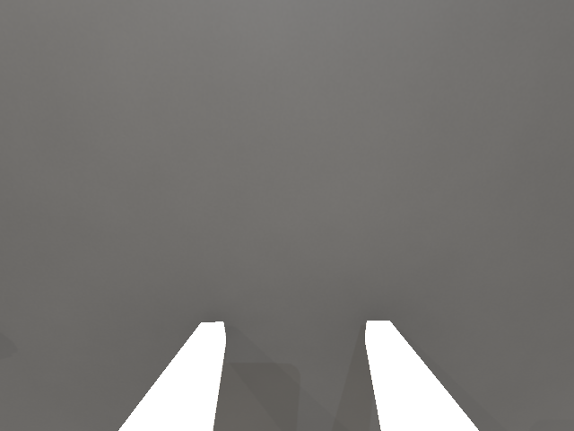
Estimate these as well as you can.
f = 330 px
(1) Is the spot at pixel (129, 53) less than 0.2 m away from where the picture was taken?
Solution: yes
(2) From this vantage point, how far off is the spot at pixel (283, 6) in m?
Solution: 0.075
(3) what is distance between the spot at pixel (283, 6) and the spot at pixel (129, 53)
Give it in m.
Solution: 0.037
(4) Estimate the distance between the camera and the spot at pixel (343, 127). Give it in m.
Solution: 0.086
